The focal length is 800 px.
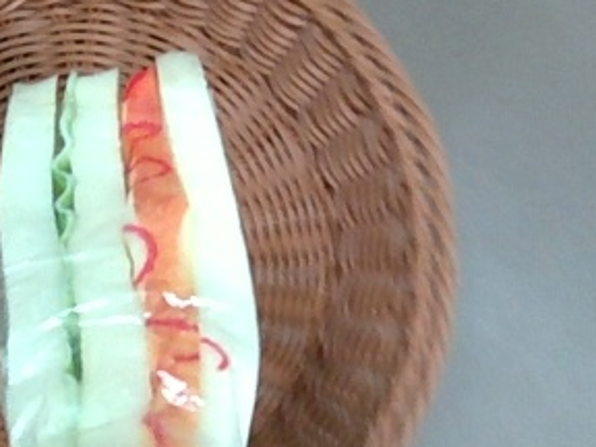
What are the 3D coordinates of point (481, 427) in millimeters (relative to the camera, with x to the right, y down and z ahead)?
(86, 97, 391)

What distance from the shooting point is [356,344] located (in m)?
0.34

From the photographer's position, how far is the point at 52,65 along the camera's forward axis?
330mm

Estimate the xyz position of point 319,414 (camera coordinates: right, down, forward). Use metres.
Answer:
(0.009, 0.082, 0.345)

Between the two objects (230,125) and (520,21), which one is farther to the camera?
(520,21)

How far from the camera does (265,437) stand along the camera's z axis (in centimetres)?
35.5

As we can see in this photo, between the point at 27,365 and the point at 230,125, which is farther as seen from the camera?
the point at 230,125

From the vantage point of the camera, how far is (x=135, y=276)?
0.465 ft

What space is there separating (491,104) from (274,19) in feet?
0.38

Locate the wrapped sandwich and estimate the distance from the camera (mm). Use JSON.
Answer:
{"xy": [121, 315], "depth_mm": 138}

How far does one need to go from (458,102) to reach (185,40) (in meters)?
0.13

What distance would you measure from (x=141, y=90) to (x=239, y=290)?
0.161 ft

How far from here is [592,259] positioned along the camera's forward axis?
39.2 centimetres

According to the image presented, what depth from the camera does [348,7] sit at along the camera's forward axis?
1.002 feet

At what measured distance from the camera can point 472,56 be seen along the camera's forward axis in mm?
373

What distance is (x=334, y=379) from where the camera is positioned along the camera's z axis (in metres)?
0.35

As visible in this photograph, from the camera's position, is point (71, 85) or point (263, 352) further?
point (263, 352)

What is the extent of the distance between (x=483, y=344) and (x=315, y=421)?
0.09 meters
